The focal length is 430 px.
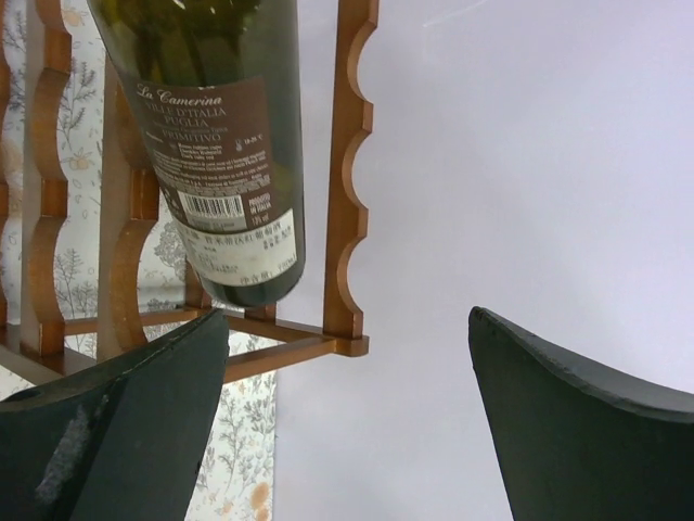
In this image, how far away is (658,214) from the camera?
1.299ft

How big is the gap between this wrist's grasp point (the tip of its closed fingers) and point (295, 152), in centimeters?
9.5

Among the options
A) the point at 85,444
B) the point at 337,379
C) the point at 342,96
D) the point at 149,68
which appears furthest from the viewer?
the point at 337,379

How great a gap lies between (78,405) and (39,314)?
0.885 feet

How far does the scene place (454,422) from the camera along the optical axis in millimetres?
518

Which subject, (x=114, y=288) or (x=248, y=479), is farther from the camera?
(x=248, y=479)

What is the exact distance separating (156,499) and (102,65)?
19.03 inches

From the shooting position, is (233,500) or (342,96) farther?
(233,500)

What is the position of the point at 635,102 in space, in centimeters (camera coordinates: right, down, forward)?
(27.4, -15.6, 40.3)

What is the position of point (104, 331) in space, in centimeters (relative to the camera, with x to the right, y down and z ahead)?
(-13.4, 3.6, 22.8)

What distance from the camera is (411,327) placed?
54.9cm

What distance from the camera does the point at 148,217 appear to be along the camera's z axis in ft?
0.715

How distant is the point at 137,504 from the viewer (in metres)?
0.087

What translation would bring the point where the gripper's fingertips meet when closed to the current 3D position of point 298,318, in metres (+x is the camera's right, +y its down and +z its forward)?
(-0.080, 0.064, 0.514)

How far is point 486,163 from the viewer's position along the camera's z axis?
0.487 metres

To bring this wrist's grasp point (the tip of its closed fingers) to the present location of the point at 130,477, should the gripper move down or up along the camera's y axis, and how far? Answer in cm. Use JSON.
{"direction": "down", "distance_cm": 2.3}

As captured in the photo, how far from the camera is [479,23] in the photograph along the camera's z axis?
48.6cm

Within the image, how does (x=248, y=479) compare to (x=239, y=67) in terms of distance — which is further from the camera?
(x=248, y=479)

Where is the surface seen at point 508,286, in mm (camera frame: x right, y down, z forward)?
(177, 23, 478)

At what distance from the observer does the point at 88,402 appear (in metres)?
0.072

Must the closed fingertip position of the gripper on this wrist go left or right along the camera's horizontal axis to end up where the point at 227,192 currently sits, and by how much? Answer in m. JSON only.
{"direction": "left", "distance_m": 0.054}

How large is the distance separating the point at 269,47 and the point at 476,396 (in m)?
0.455

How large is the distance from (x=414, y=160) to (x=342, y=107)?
17.3cm

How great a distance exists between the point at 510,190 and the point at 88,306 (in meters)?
0.473

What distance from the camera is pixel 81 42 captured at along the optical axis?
42.2 cm

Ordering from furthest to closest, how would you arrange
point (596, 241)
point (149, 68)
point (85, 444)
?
point (596, 241) → point (149, 68) → point (85, 444)

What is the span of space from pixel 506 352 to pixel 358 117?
31.2cm
